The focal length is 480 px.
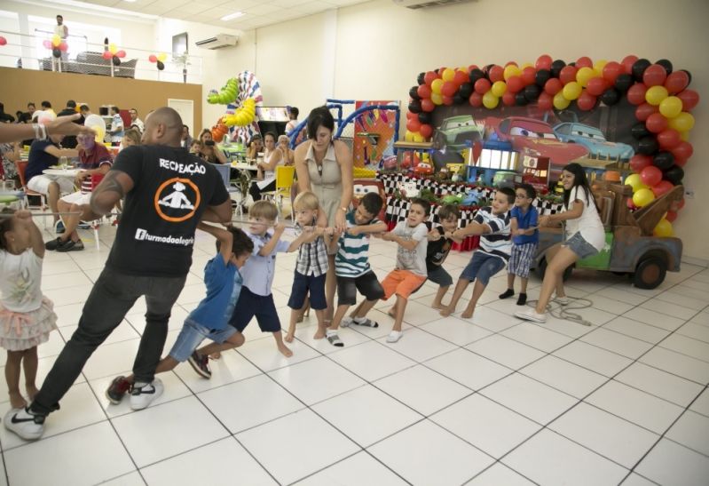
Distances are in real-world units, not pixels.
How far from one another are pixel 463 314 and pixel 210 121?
14.0 metres

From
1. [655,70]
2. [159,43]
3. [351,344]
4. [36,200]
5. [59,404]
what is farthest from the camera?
[159,43]

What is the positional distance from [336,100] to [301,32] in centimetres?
317

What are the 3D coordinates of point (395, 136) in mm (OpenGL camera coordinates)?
(821, 2141, -9695)

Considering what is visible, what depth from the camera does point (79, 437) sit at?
2.27 metres

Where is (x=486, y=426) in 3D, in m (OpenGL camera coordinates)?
(0.71, -0.98, -2.59)

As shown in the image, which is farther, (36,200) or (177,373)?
(36,200)

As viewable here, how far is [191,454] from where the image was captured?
2201 mm

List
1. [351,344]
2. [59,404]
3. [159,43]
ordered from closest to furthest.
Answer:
[59,404]
[351,344]
[159,43]

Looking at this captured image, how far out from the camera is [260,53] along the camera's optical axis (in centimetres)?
1371

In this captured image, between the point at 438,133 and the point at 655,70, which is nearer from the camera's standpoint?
the point at 655,70

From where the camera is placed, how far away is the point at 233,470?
6.95 ft

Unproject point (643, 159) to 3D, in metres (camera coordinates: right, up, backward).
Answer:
(3.73, 1.08, -6.22)

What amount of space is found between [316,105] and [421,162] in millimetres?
4766

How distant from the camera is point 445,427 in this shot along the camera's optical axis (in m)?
2.55

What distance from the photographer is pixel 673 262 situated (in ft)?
17.6

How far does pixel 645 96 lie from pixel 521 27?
2588 millimetres

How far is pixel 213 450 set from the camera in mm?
2236

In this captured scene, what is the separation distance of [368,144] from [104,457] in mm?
8611

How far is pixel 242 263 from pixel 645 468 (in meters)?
2.33

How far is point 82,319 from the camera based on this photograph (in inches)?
87.9

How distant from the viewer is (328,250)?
3518mm

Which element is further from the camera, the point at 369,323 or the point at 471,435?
the point at 369,323
